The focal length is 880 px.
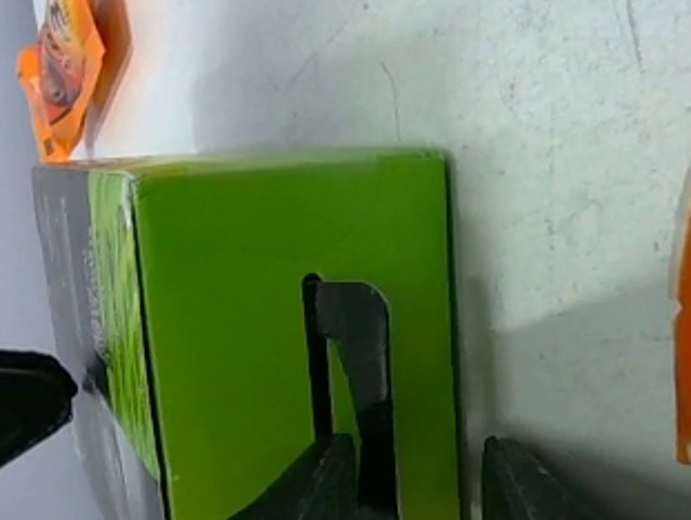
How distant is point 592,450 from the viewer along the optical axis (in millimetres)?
126

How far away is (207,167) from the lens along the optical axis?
0.489ft

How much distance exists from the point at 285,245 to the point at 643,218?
2.30 inches

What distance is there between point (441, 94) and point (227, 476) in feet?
0.246

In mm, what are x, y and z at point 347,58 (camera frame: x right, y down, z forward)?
(1, -42, 191)

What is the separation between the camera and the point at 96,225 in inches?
6.98

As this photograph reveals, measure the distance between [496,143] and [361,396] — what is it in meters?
0.048

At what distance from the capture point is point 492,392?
15.1 cm

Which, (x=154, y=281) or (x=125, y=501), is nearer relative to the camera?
(x=154, y=281)

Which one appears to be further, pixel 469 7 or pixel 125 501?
pixel 125 501

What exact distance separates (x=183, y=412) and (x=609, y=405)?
0.219 feet

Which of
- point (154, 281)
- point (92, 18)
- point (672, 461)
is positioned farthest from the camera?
point (92, 18)

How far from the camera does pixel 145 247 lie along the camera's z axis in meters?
0.138

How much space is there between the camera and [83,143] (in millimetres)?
562

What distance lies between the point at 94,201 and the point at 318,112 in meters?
0.058

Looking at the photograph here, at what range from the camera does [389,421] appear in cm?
14.9

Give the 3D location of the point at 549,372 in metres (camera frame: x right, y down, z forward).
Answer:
(0.032, 0.018, 0.134)

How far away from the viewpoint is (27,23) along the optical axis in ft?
2.430

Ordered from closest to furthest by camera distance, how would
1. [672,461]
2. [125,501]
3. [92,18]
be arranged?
[672,461], [125,501], [92,18]

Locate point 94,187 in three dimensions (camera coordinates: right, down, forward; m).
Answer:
(-0.048, -0.013, 0.174)

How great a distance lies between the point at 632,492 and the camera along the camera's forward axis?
118mm
